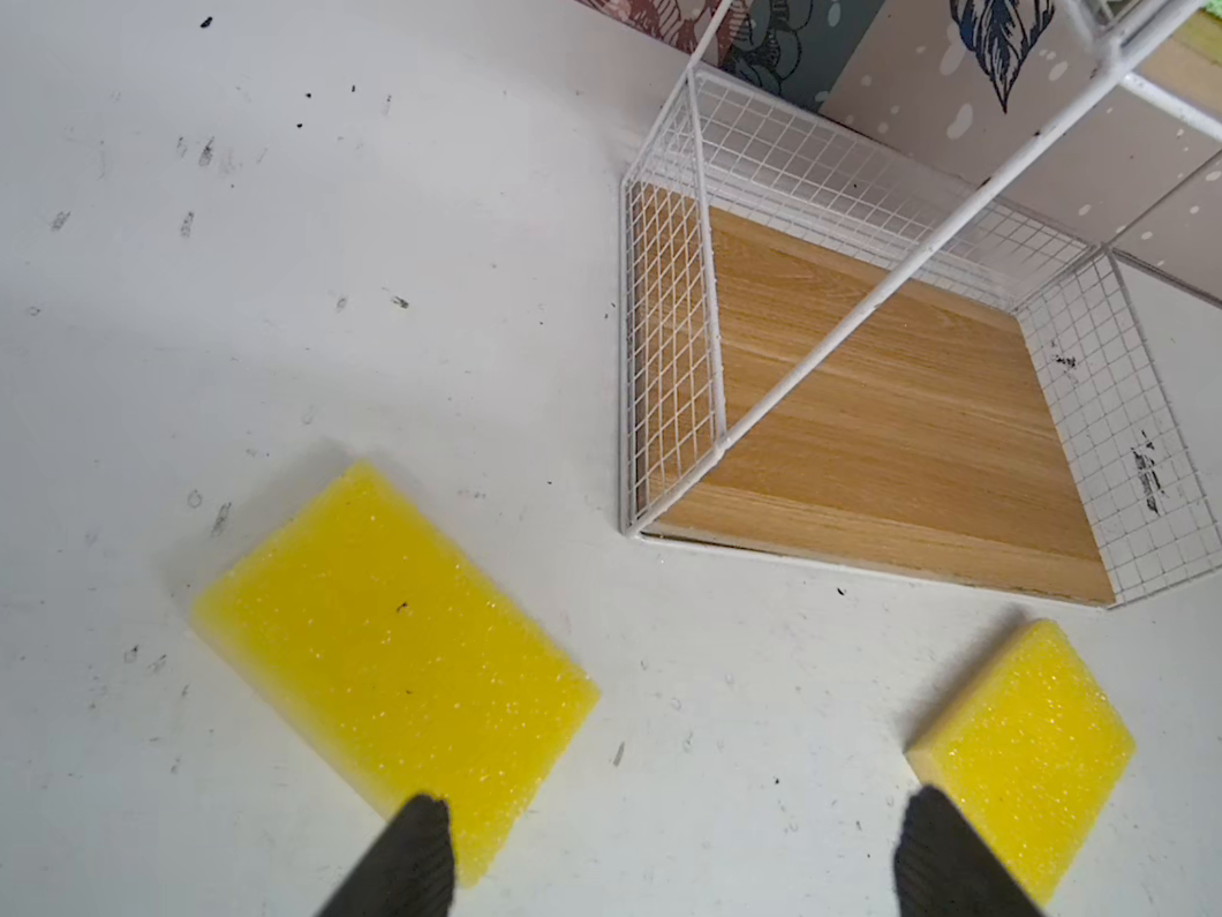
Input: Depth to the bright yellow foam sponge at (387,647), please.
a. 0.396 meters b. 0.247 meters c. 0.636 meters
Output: b. 0.247 meters
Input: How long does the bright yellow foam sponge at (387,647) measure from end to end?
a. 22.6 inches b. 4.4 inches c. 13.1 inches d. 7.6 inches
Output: b. 4.4 inches
